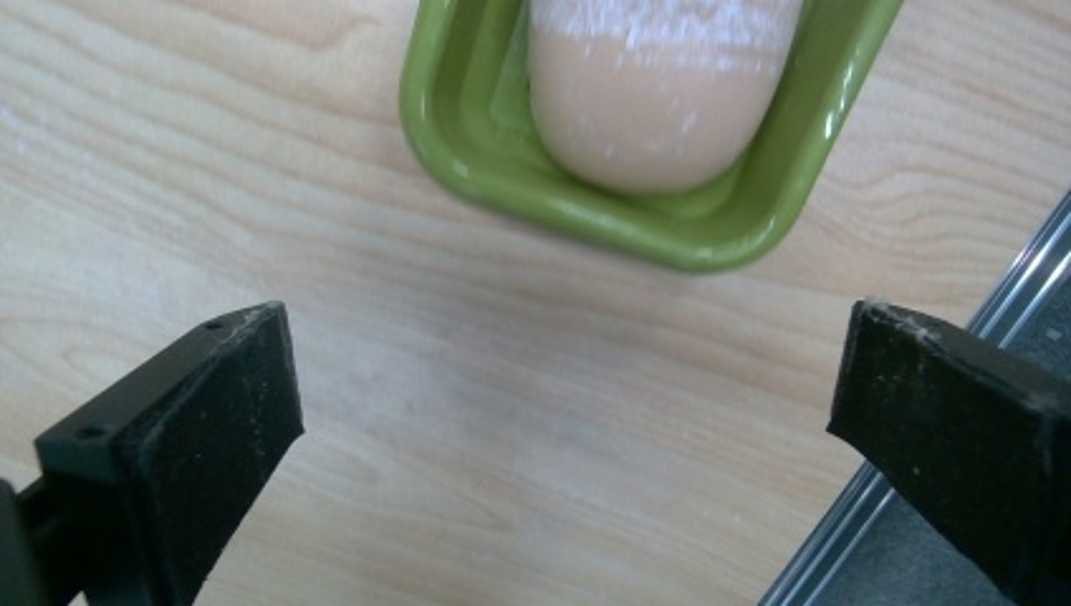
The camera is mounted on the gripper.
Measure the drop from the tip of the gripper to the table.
About 5.4 centimetres.
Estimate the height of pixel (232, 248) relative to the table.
About 0.0 centimetres.
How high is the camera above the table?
About 15.8 centimetres.
